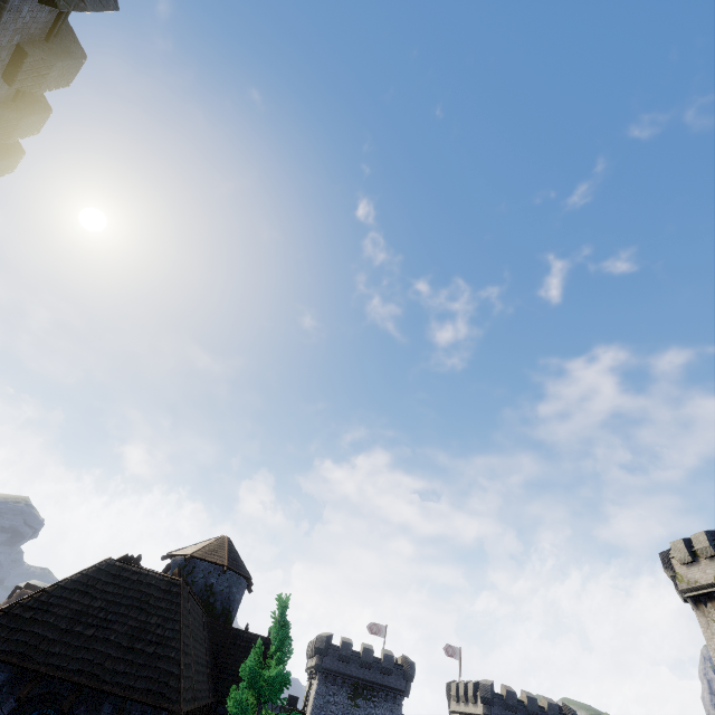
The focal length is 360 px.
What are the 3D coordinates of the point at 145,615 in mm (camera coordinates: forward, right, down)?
(12227, -7240, 8807)

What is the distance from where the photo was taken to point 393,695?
131 feet

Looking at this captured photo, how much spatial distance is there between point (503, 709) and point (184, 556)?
1677 inches

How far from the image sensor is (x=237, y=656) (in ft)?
68.7

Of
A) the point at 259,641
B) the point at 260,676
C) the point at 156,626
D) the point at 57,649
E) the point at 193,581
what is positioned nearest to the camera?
the point at 57,649

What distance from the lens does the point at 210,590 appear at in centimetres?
2242

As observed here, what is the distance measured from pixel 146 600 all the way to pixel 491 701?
47.2 m

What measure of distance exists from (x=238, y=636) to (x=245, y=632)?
437 mm

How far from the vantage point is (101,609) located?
39.4 ft

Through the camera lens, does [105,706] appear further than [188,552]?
No

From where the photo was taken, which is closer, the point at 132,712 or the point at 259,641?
the point at 132,712

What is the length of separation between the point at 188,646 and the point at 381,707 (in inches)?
1537

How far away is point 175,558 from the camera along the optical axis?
942 inches

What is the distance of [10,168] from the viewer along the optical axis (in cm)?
1318

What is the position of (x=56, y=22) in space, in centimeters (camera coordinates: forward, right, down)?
(916, -772, -858)

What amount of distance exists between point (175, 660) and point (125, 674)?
1338 millimetres

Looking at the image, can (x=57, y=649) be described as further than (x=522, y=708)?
No

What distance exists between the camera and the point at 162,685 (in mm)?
10539

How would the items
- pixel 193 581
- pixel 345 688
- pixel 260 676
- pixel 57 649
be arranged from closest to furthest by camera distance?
pixel 57 649 < pixel 260 676 < pixel 193 581 < pixel 345 688

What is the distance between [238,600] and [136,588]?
13358mm

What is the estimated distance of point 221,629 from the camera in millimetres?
21719

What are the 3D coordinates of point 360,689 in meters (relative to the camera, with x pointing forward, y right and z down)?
(39.66, 0.31, 36.87)

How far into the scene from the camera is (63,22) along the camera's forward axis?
9.48 m
